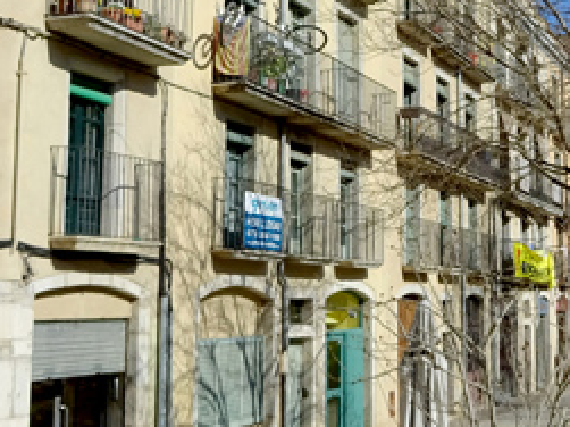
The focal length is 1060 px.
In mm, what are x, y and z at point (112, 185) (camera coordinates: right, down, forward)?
(-2112, -368, 13416)

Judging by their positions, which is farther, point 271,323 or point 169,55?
point 271,323

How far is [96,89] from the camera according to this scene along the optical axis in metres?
13.5

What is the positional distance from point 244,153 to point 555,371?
9.93 m

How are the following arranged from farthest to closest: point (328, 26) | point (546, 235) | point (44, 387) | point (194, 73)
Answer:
point (546, 235), point (328, 26), point (194, 73), point (44, 387)

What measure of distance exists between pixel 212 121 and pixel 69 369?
14.9 feet

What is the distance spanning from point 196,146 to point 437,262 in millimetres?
10005

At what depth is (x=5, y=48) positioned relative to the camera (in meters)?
11.8

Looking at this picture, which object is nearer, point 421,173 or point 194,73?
point 194,73

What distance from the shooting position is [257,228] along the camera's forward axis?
16.0 meters

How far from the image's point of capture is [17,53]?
39.1 feet

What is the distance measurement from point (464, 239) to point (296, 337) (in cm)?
903

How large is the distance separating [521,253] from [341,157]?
10119mm

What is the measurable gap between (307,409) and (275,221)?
3.72m

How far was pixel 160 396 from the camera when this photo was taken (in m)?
14.1

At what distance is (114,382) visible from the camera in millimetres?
13948

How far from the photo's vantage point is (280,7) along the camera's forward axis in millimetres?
17548

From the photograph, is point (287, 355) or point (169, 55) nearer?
point (169, 55)

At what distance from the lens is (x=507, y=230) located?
3131 cm

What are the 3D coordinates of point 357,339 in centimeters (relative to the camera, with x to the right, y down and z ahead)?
(142, 240, 2048)

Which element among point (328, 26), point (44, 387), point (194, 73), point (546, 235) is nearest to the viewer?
point (44, 387)

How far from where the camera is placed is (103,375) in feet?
45.4

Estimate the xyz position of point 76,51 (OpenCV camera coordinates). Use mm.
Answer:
(-2468, -1947, 12825)
